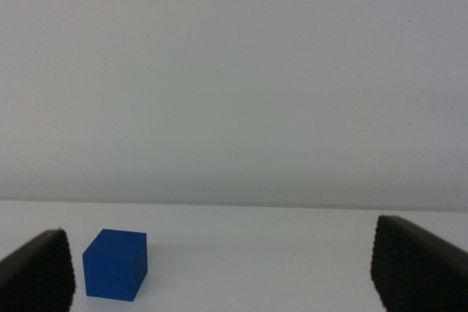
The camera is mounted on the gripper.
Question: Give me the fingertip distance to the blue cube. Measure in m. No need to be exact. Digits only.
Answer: 0.31

